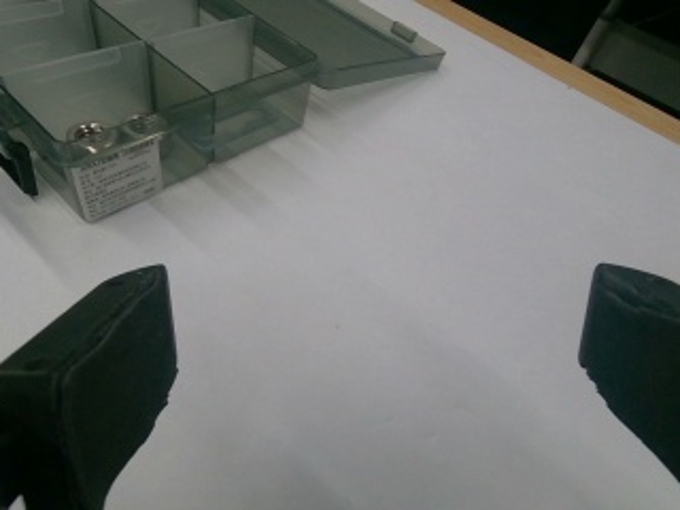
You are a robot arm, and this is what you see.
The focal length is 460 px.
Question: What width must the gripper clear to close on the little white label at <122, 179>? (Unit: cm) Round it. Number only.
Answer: 3

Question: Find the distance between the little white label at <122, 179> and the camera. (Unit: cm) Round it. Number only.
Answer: 18

